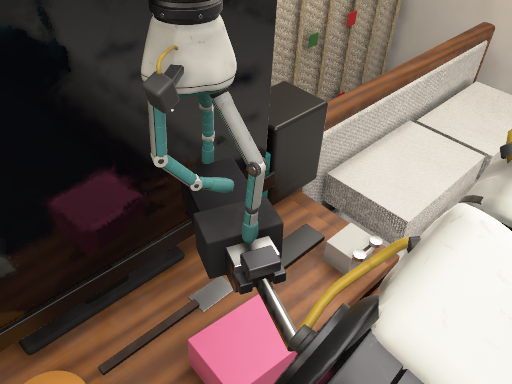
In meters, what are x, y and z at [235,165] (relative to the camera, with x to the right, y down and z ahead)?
(-0.025, -0.033, 0.590)

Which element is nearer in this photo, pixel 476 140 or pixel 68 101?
pixel 68 101

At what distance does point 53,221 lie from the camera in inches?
28.41

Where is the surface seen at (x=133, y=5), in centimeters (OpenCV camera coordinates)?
(-16.3, -24.8, 63.8)

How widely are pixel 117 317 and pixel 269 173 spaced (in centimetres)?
44.3

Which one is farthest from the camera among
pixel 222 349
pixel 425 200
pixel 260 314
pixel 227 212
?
pixel 425 200

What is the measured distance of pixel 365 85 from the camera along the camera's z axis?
1.649 metres

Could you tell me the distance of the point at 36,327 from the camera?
2.614 ft

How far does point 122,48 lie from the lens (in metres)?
0.659

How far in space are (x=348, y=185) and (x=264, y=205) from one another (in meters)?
1.096

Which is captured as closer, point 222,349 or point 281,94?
point 222,349

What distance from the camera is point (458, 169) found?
5.494 ft

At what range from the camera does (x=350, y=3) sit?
2137 mm

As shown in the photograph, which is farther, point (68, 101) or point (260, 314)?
point (260, 314)

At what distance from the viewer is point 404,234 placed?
58.75 inches

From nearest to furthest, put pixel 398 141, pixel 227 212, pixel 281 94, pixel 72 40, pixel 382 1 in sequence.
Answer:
pixel 227 212
pixel 72 40
pixel 281 94
pixel 398 141
pixel 382 1

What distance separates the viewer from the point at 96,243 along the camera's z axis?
0.809 metres

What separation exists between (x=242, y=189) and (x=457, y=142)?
4.934ft

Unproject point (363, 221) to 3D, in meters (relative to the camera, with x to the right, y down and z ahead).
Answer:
(0.358, 0.098, 1.598)

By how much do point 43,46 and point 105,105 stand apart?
12.5cm

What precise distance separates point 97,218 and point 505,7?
214.2 centimetres

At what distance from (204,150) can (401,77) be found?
1.335m

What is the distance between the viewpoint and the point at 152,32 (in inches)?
15.42
